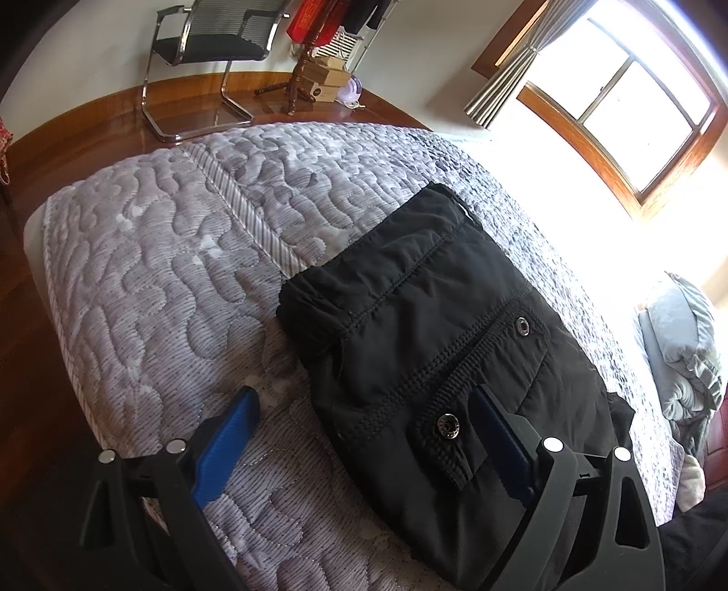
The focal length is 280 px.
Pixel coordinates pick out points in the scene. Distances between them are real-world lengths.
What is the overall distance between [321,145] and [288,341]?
220 mm

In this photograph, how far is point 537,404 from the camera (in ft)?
0.424

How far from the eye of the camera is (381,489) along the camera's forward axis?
9.1 cm

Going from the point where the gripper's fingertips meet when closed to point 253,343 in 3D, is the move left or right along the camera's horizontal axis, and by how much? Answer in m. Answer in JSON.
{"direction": "left", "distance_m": 0.054}

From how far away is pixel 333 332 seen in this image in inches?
4.21

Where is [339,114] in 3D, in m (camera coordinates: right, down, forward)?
(-0.175, -1.413, 1.669)

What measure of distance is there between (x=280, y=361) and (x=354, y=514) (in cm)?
8.4

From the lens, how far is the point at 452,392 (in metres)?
0.120

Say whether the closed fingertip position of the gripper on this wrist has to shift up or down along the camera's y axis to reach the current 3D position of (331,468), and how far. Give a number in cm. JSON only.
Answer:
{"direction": "down", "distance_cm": 4.0}

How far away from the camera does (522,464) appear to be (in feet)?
0.211

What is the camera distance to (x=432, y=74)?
4.939 feet

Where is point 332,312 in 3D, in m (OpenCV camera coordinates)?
(-0.012, 0.002, 0.111)

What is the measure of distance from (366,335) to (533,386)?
0.340 ft

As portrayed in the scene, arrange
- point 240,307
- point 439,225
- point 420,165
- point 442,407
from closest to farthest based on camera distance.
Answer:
point 442,407
point 240,307
point 439,225
point 420,165

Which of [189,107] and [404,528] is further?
[189,107]

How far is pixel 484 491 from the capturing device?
0.098 meters

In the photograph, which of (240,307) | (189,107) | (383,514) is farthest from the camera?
(189,107)

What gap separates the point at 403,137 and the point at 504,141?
5.556 ft

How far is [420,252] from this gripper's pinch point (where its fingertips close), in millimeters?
74

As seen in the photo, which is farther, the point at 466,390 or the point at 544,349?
the point at 544,349

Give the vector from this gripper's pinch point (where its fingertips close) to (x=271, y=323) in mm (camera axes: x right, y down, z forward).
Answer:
(-48, -27, 10)

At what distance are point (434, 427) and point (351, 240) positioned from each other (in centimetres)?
13.2

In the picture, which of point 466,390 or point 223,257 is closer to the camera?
point 466,390

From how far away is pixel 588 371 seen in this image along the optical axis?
173mm

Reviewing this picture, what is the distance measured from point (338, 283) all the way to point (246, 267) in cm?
6.6

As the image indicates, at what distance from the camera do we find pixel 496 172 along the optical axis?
670 mm

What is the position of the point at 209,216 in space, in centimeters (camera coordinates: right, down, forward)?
(-10.0, -6.0, 15.4)
